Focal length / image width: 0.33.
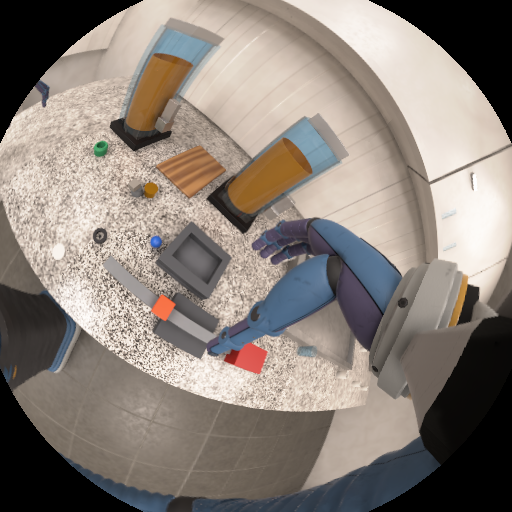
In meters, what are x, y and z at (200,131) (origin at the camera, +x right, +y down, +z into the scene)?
(-0.374, -0.840, 0.877)

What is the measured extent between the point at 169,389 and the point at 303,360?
1148mm

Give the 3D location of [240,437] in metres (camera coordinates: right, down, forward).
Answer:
(-0.177, 2.074, 1.109)

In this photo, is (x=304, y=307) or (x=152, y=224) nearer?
(x=304, y=307)

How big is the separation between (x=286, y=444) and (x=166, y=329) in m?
2.92

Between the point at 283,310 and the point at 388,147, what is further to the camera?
the point at 388,147

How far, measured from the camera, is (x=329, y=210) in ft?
4.06

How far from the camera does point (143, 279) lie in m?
0.47

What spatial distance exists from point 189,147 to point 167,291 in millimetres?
791

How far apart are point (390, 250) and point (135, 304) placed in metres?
1.85

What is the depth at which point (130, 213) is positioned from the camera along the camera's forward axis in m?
0.49

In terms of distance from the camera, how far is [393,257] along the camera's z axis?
4.163 feet

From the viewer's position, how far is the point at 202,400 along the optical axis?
3.650 feet

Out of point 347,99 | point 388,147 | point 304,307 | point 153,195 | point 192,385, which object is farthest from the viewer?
point 388,147

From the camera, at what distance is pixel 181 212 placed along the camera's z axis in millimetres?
646

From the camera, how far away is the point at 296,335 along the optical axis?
2.628 ft

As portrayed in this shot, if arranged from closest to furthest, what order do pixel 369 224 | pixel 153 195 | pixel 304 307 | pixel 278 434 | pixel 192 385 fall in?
1. pixel 304 307
2. pixel 192 385
3. pixel 153 195
4. pixel 369 224
5. pixel 278 434

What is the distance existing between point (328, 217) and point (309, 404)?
142.8 centimetres

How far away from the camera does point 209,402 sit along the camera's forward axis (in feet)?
3.75

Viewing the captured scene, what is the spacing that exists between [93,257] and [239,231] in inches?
26.09

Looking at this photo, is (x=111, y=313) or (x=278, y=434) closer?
(x=111, y=313)

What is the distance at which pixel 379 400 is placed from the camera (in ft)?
6.18

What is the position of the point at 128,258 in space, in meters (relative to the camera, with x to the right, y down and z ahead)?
(-0.427, 0.008, 0.452)
